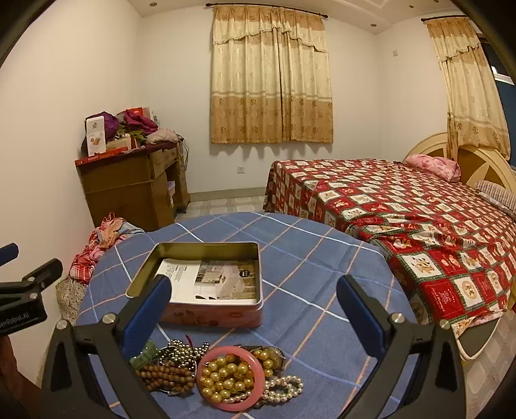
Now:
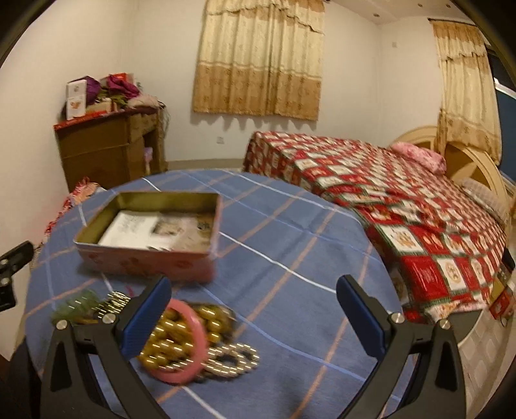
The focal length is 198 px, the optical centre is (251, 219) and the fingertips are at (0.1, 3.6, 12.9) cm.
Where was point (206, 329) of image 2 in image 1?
[262, 368]
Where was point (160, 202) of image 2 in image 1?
[201, 252]
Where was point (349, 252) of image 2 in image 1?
[374, 288]
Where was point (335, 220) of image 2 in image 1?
[361, 257]
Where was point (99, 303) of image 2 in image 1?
[159, 350]
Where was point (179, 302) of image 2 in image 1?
[237, 348]
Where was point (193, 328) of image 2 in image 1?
[252, 367]
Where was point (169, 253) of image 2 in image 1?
[224, 307]
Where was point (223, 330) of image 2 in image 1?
[274, 367]
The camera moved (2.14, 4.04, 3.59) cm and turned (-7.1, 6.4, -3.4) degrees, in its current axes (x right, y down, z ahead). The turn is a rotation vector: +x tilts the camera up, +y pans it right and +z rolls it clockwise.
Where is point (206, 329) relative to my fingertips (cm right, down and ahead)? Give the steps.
Match in image 1: (262, 368)
Lens distortion: too large to triangulate
Estimated depth ≈ 15.3 cm
Right of the camera ≈ -4.1 cm
Down from the camera ≈ 9.8 cm
Offset = (right, down, depth) − fingertips = (-4.1, 9.8, 15.3) − (0.1, 3.6, 12.9) = (-4.2, 6.2, 2.4) cm
Would closing now pinch that exact spot? no
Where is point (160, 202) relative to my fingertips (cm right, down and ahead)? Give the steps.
Match in image 1: (201, 252)
Lens distortion: too large to triangulate
Estimated depth ≈ 32.3 cm
Right of the camera ≈ -16.2 cm
Down from the camera ≈ -3.0 cm
Offset = (right, down, depth) − fingertips = (-16.2, -3.0, 32.3) − (0.1, 3.6, 12.9) = (-16.3, -6.6, 19.4) cm
Would closing now pinch that exact spot? no
